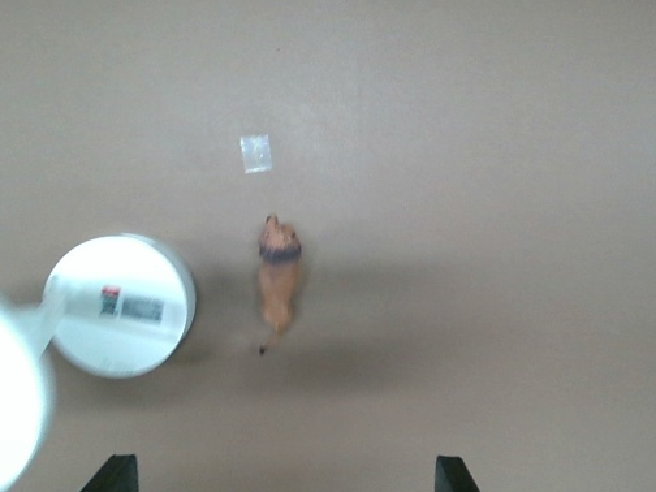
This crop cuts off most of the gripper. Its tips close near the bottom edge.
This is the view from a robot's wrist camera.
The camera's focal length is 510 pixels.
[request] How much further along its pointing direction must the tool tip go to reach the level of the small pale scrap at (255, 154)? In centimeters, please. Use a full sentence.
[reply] The along-axis distance from the fingertips to the small pale scrap at (255, 154) works out to 28.4 cm.
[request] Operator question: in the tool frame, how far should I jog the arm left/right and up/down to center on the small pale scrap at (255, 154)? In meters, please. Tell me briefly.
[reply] Go 0.046 m left and 0.144 m up.
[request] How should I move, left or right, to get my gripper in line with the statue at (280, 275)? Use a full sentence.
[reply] Relative to the end effector, the statue at (280, 275) falls on the left.
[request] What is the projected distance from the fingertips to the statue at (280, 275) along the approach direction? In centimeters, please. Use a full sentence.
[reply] Moving straight along its axis, the tool tip reaches the level of the statue at (280, 275) after 23.9 cm.
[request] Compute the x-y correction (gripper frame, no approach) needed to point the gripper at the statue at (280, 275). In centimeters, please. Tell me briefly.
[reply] Shift 2.2 cm left and 4.3 cm up.
